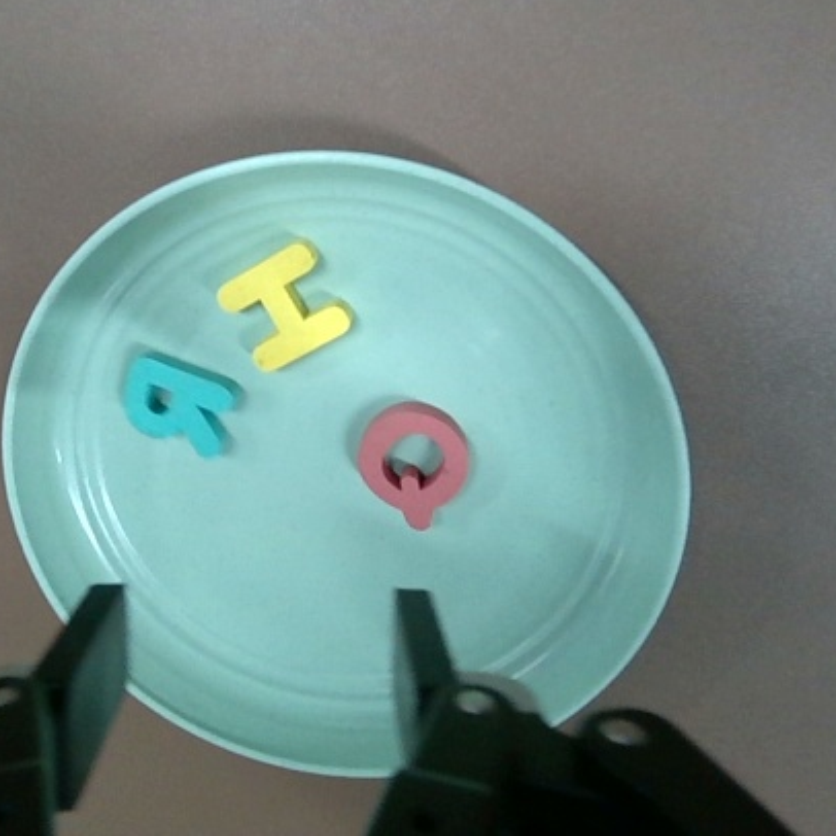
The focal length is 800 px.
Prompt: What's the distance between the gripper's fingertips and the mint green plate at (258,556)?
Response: 4.0 in

